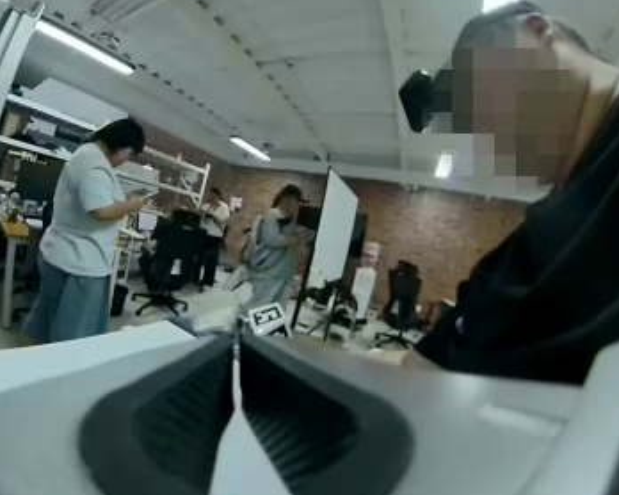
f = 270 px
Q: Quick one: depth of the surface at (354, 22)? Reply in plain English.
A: By my estimate, the surface at (354, 22) is 1.63 m from the camera.
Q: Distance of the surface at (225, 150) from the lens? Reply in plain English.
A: The surface at (225, 150) appears at a camera distance of 3.92 m.
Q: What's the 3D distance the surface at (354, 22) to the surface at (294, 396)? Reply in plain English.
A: distance from the surface at (354, 22) to the surface at (294, 396) is roughly 2.31 m
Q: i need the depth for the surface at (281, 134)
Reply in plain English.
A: In this image, the depth of the surface at (281, 134) is roughly 3.77 m.
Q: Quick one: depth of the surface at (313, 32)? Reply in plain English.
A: From where the picture was taken, the surface at (313, 32) is about 1.79 m away.
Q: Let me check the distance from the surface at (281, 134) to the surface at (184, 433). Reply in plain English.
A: A string stretched from the surface at (281, 134) to the surface at (184, 433) would measure 4.10 m.
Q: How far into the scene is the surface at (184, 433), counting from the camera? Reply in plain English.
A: In this image, the depth of the surface at (184, 433) is roughly 0.07 m.
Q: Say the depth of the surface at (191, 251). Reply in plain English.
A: Looking through the camera, the surface at (191, 251) is about 2.57 m away.
